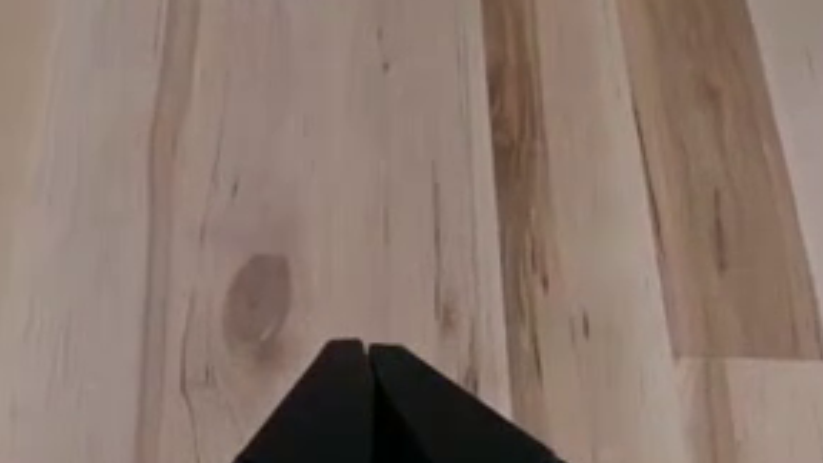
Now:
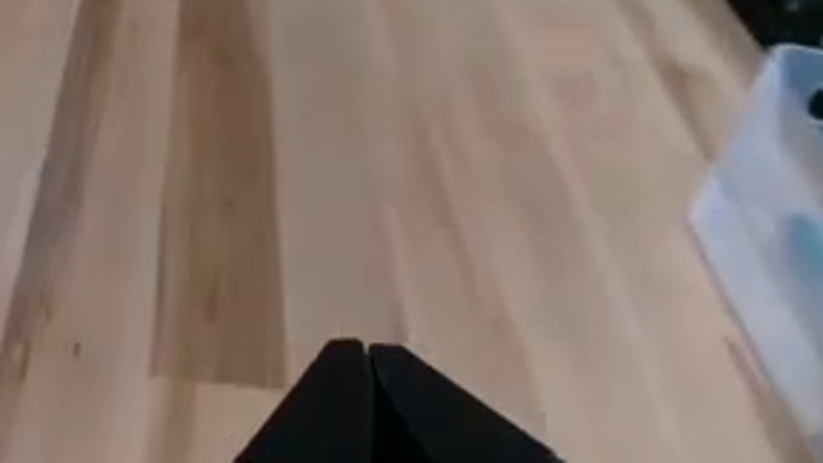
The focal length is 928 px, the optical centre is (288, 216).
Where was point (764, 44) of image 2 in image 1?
out of view
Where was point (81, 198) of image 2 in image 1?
[540, 113]
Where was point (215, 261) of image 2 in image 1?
[712, 183]
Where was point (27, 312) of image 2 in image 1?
[521, 283]
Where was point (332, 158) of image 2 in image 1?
[819, 6]
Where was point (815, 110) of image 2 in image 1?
out of view
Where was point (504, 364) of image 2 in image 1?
out of view
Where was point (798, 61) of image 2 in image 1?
out of view
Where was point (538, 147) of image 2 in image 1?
out of view
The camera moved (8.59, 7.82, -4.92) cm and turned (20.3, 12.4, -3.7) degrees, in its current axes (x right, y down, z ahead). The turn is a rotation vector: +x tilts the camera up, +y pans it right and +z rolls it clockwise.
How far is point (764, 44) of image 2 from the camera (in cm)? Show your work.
Same point in image 1: out of view, so can't triangulate
Depth by eye ≈ 57.6 cm
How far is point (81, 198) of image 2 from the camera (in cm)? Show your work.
Same point in image 1: (540, 113)
Lens distortion: small
With the camera's turn undone = (540, 113) rotated by (-20.3, -12.4, 3.7) degrees = (330, 456)
Disparity in y = 456 - 198 = 258 px
Pixels from centre = 456 - 216 = 240 px
Depth = (focal length * move down - pixels from centre * move ahead) / disparity = (928 * 7.82 - 240 * (-4.92)) / 258 = (7256.96 - (-1180.8)) / 258 = 8437.76 / 258 = 32.7 cm
